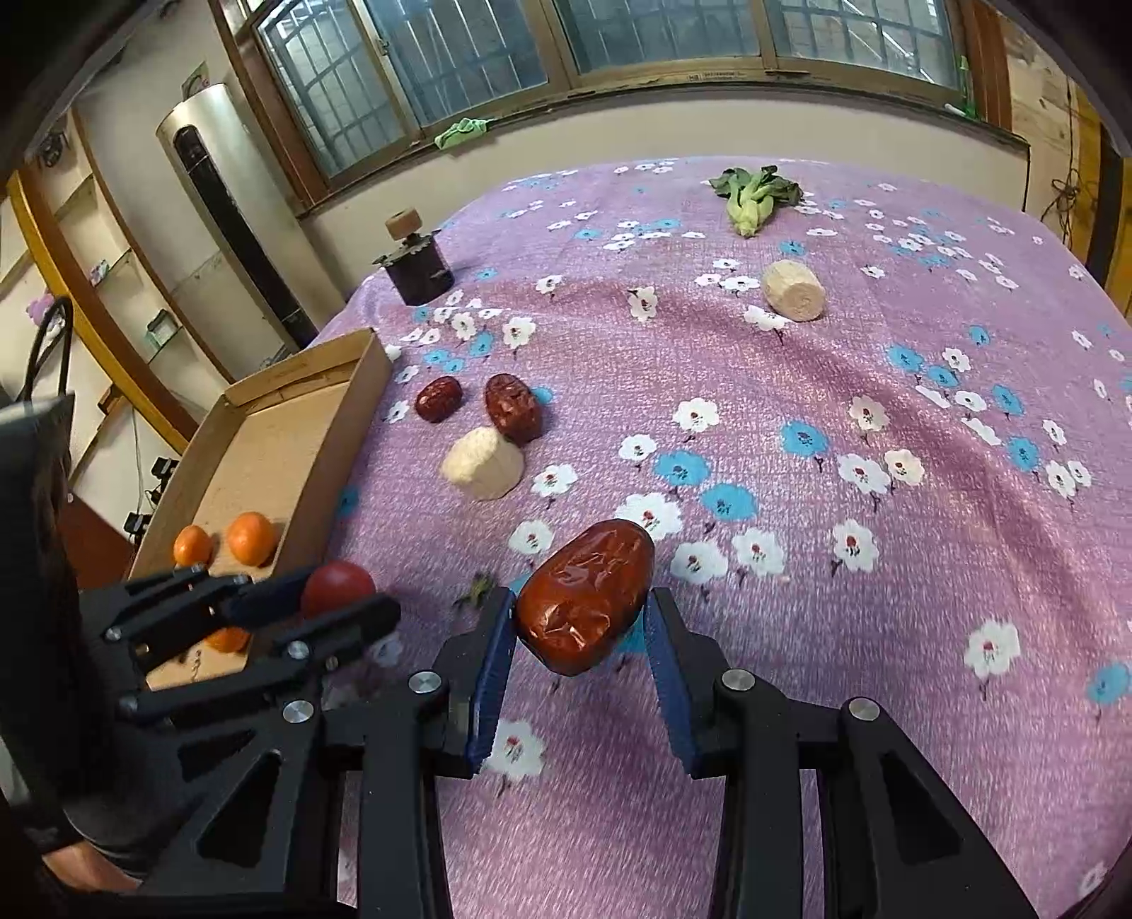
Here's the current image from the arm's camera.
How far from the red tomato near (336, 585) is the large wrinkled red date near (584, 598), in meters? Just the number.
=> 0.096
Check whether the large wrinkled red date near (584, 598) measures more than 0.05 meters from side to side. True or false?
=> false
